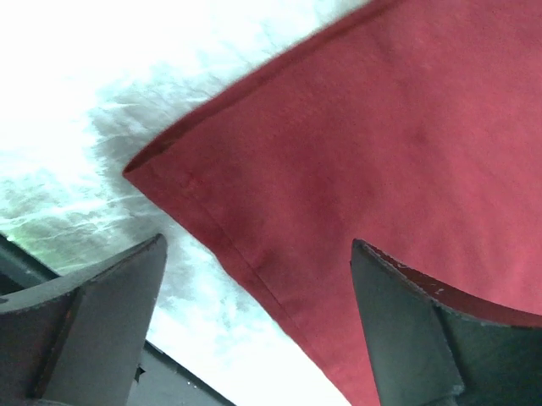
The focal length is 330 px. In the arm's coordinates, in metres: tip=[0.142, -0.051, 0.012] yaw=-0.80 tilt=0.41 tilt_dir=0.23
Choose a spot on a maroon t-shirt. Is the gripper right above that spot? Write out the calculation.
Maroon t-shirt: pixel (390, 133)
Spot straight below the gripper: (253, 234)
Error right in the image: about 0.059 m
Error up in the image: about 0.047 m
Image right, in the arm's axes = (cos(yaw), sin(yaw)) = (cos(-0.80), sin(-0.80)) = (0.697, -0.717)
Image up, in the arm's axes = (-sin(yaw), cos(yaw)) = (0.717, 0.697)
Move = error right * image right + error up * image up = 0.059 * (0.697, -0.717) + 0.047 * (0.717, 0.697) = (0.075, -0.010) m
New position = tip + move = (0.142, -0.051) + (0.075, -0.010) = (0.217, -0.061) m
Length of the move = sqrt(0.075^2 + (-0.010)^2) = 0.076 m
Lined up (within 0.02 m)? 0.076 >= 0.02, so no
